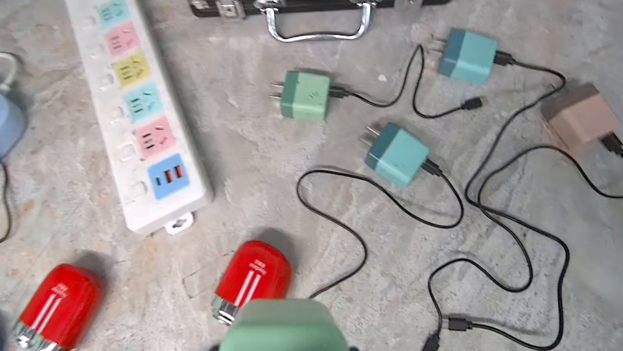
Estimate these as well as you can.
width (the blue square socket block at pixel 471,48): 1.9 in.
